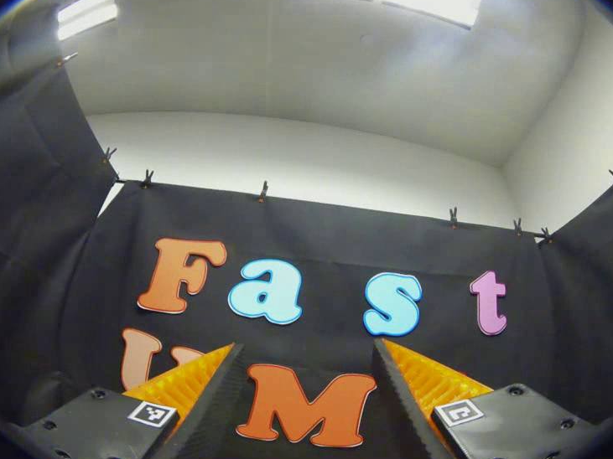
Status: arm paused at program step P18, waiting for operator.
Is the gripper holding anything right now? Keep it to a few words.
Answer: Nothing, jaws are open
If you measured from the camera, would the spot at <341, 281> or the spot at <522, 198> be closer?
Answer: The spot at <341, 281>
Report the depth value at the spot at <418, 414>. No need to be exact. Write numbers in words.
Answer: Sixty-eight millimetres
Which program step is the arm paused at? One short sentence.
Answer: The arm is paused at step P18.
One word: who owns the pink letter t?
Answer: Unknown
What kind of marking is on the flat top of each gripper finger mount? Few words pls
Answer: Black-and-white square fiducial tags
